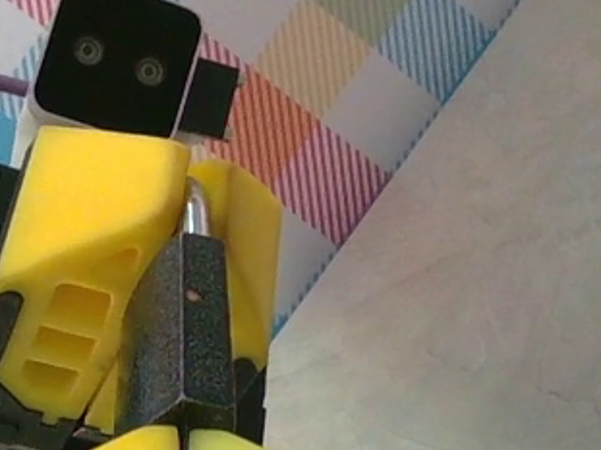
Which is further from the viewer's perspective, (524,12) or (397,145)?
(397,145)

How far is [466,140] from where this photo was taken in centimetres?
64.0

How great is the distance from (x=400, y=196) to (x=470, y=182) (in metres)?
0.096

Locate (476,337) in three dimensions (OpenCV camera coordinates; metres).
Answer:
(0.099, 0.064, 0.465)

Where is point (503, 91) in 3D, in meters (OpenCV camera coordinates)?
(0.160, -0.108, 0.640)

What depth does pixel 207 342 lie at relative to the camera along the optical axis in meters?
0.097

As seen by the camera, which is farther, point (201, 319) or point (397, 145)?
point (397, 145)

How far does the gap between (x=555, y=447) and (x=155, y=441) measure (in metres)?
0.318

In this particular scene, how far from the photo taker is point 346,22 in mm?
741

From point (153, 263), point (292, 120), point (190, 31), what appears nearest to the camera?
point (153, 263)

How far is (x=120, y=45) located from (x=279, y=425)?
44.0 cm

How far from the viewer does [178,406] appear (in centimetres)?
9.0

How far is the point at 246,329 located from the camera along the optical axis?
0.135m

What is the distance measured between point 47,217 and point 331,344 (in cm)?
49.7

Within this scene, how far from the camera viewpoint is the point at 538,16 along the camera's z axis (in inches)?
26.66

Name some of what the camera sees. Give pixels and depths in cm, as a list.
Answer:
- table (487, 300): 48.0 cm
- small black padlock (188, 338): 9.6 cm

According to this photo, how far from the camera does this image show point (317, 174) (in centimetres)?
75.2

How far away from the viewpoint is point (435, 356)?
48.6 centimetres
